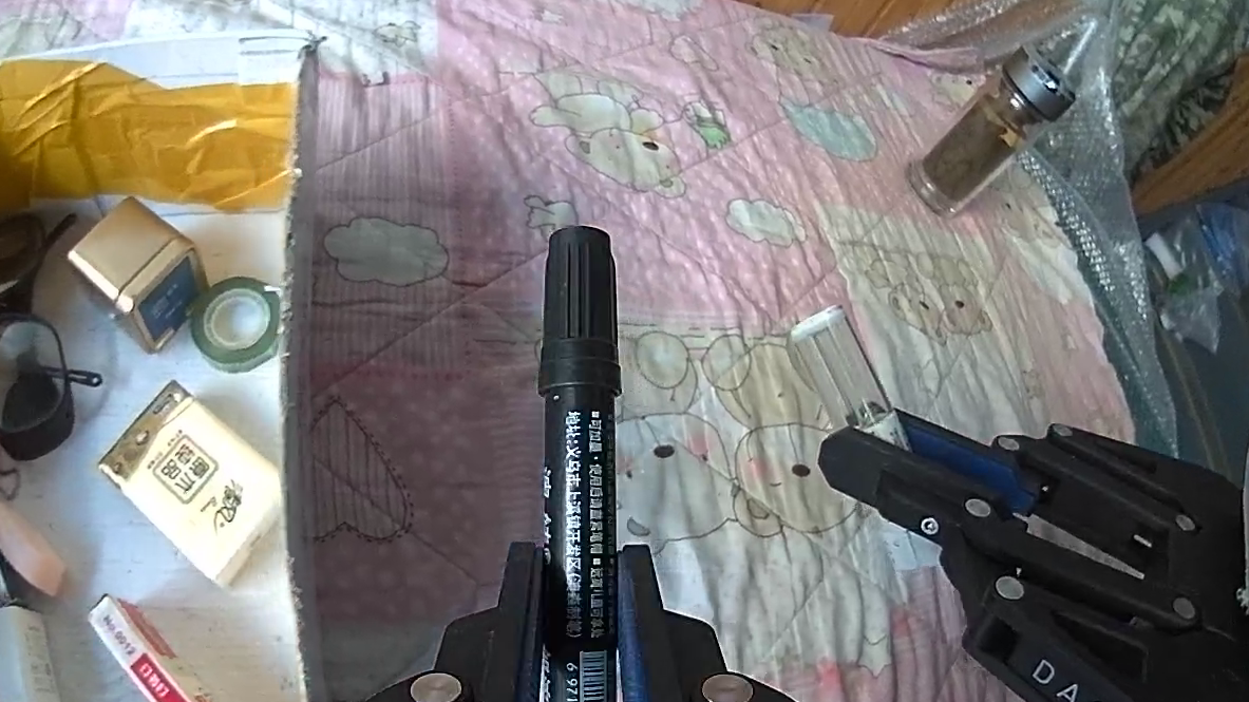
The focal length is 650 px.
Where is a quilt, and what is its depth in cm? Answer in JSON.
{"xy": [476, 117], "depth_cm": 38.6}
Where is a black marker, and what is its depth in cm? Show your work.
Pixel: (576, 392)
Edge pixels: (544, 561), (618, 561)
Size in pixels = 618 - 544 = 74 px
True size ≈ 1.3 cm
Depth = focal length · true size / size in pixels = 650 · 1.3 / 74 = 11.4 cm
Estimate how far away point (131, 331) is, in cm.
25.1
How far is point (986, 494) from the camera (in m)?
0.138
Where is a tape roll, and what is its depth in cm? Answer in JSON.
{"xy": [233, 323], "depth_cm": 28.0}
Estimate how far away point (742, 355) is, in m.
0.375
